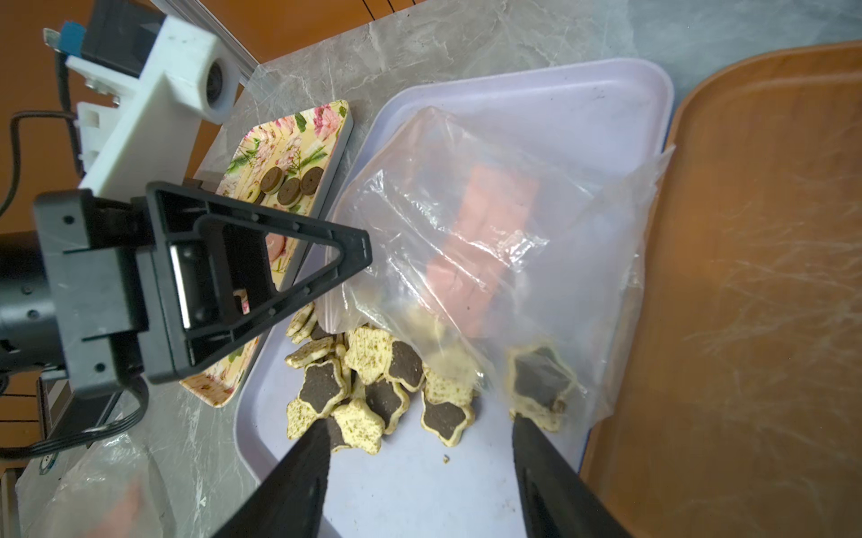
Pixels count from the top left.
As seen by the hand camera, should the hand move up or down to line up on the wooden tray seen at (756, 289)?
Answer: Up
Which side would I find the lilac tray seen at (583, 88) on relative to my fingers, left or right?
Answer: Right
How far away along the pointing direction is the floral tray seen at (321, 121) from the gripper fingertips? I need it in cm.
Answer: 32.0 centimeters
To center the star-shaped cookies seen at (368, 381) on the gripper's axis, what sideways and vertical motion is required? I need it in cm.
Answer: 3.2 centimeters left / 4.7 centimeters down
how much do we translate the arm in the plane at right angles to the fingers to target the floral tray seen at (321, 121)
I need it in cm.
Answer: 12.0 centimeters left / 6.8 centimeters up
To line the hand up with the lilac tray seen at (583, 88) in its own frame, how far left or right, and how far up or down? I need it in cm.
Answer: 10.4 centimeters right / 9.5 centimeters up
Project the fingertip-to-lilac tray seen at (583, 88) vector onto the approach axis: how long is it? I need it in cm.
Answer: 16.2 centimeters
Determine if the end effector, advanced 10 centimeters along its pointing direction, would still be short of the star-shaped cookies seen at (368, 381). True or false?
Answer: False
